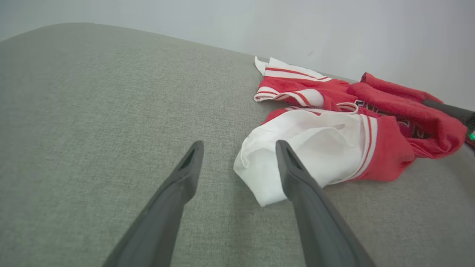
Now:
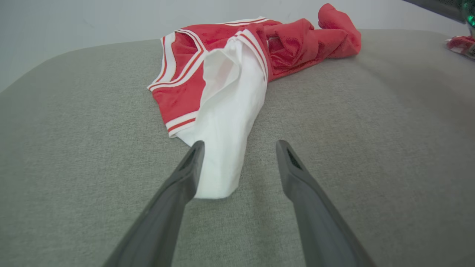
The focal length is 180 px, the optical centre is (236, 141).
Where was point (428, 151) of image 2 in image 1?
[416, 240]
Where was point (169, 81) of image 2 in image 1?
moved
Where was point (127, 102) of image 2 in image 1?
[126, 103]
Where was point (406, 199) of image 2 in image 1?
out of view
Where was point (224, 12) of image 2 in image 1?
[249, 31]
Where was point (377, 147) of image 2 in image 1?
[370, 225]
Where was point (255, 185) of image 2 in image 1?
[241, 242]
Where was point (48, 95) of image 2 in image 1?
[42, 68]
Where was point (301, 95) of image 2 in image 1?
hidden
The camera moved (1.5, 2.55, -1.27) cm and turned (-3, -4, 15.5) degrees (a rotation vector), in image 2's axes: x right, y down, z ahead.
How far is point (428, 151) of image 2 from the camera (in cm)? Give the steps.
Same point in image 1: (416, 240)
Lens distortion: too large to triangulate
Depth by eye ≈ 15.6 cm
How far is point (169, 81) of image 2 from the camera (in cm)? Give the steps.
Same point in image 1: it moved, so can't triangulate
Depth by eye ≈ 21.2 cm
